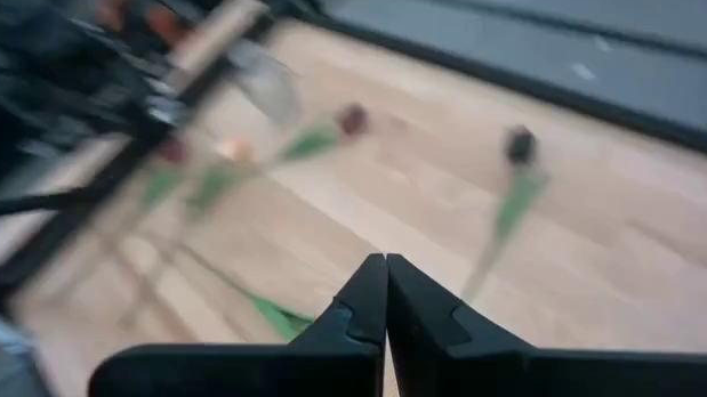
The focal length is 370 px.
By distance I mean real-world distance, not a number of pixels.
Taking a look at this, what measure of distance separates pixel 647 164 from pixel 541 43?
144.9 centimetres

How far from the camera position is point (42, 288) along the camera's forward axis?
0.602 m

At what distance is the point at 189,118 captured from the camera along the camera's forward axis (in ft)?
2.317

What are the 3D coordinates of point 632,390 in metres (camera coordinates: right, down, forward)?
(0.027, 0.019, 0.035)

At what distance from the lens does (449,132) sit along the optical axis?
53.0 centimetres

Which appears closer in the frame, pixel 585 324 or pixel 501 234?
pixel 585 324

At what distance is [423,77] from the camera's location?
23.37 inches

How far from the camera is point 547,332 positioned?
1.247 ft

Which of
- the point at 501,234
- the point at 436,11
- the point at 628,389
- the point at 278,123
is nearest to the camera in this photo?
the point at 628,389

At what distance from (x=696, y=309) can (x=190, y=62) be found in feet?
2.924

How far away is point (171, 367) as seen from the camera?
0.112ft

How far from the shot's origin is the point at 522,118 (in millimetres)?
509

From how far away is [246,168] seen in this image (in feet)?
1.980

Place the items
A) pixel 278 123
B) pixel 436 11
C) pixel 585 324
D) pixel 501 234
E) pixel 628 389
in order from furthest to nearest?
pixel 436 11 → pixel 278 123 → pixel 501 234 → pixel 585 324 → pixel 628 389

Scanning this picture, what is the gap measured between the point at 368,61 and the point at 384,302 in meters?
0.630

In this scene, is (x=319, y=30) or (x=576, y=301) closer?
(x=576, y=301)

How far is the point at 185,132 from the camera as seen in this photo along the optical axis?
688 mm

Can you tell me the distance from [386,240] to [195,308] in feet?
0.921

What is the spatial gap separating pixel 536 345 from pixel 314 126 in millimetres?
436

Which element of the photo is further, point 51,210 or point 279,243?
point 51,210

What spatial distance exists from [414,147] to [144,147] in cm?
49.7

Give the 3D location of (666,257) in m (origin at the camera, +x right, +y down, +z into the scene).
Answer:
(0.328, 0.062, 0.383)

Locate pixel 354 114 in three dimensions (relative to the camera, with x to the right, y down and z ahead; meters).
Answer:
(0.002, -0.126, 0.556)
